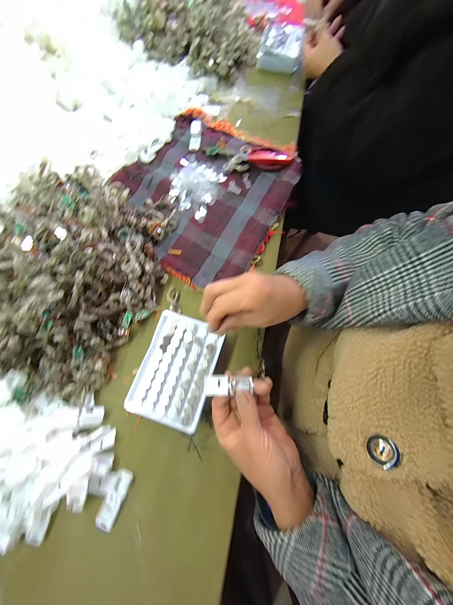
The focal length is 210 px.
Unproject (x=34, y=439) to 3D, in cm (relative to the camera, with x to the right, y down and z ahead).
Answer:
(-22.2, 15.7, 23.8)

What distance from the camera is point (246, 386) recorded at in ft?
0.787

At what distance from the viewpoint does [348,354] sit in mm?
214

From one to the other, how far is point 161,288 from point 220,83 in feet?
1.758

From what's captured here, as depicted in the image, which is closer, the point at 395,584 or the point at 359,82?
the point at 395,584

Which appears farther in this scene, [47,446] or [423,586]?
[47,446]

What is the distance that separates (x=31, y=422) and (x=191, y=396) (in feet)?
0.638

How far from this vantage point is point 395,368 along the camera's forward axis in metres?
0.172

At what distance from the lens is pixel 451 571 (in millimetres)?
131

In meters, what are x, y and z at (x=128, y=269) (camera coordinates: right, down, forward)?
(-0.132, -0.045, 0.277)

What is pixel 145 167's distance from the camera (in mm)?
394

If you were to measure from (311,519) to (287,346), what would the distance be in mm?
218

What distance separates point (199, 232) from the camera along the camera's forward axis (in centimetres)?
35.4

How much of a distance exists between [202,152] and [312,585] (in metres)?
0.600

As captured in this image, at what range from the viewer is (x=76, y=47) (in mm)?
446

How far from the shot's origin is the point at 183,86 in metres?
0.457

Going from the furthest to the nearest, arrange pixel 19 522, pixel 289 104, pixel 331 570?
pixel 289 104 > pixel 19 522 > pixel 331 570

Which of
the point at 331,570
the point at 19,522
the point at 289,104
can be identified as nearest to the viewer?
the point at 331,570

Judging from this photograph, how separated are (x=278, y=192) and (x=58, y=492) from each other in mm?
512

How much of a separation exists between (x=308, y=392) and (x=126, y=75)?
0.759 m

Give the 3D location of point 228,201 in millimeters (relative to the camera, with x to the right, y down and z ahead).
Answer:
(4, -183, 375)

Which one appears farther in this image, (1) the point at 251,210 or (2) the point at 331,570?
(1) the point at 251,210

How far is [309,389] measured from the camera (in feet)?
1.039
